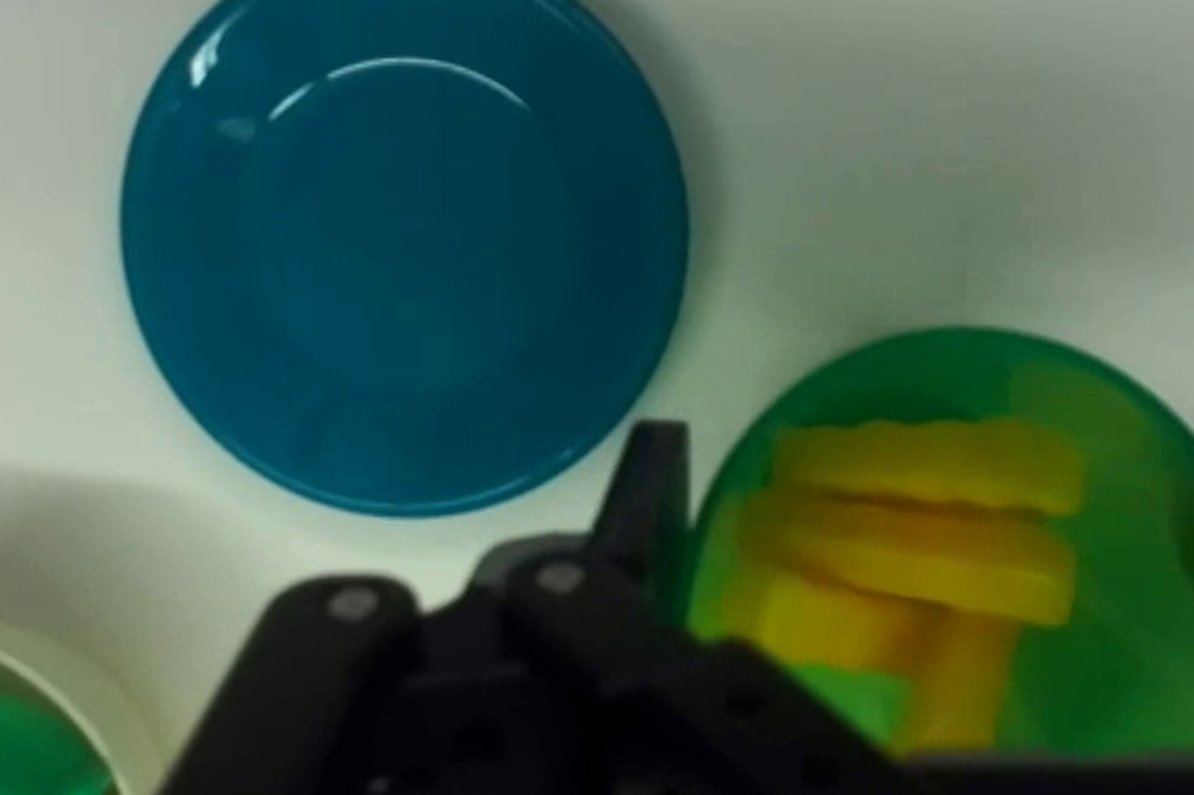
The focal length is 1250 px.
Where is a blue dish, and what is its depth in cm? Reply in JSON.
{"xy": [408, 228], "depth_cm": 21.6}
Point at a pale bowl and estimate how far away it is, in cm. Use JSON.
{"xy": [53, 671], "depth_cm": 20.7}
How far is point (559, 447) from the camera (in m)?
0.215
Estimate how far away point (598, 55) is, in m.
0.210
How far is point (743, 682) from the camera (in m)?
0.096
